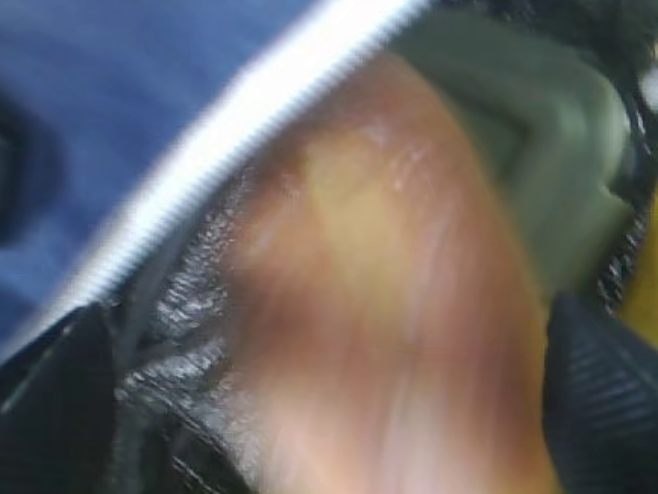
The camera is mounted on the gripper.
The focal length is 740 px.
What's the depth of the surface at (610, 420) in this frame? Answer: 9.8 cm
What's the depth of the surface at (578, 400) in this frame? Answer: 10.7 cm
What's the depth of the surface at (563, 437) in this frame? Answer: 11.4 cm
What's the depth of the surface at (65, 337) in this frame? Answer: 10.3 cm
